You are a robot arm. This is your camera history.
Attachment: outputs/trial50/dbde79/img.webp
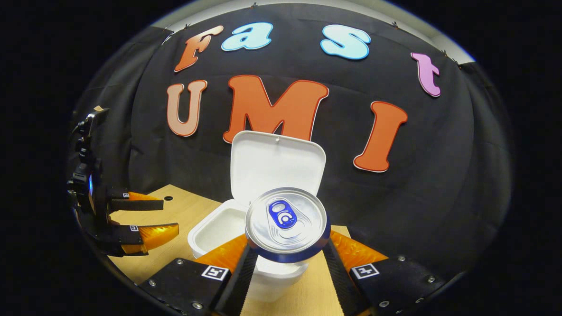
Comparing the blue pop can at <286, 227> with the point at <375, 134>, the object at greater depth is the point at <375, 134>.
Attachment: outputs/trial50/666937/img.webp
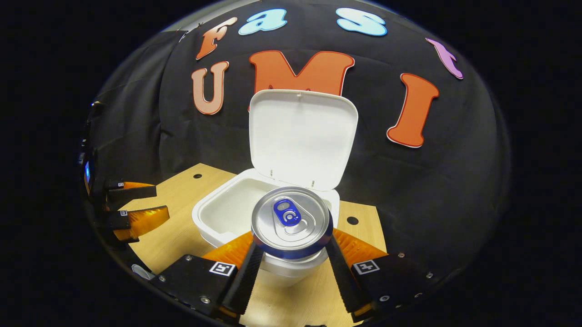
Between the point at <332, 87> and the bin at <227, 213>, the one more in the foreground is the bin at <227, 213>.
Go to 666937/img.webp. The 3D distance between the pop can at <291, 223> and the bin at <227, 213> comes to 0.208 m.
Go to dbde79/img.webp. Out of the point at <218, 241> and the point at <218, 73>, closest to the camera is the point at <218, 241>.
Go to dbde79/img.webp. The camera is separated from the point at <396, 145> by 0.440 m.
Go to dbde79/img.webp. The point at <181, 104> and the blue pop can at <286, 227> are 0.746 m apart.
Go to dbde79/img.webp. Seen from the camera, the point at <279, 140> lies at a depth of 0.279 m.
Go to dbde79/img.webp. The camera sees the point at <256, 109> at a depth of 0.494 m.
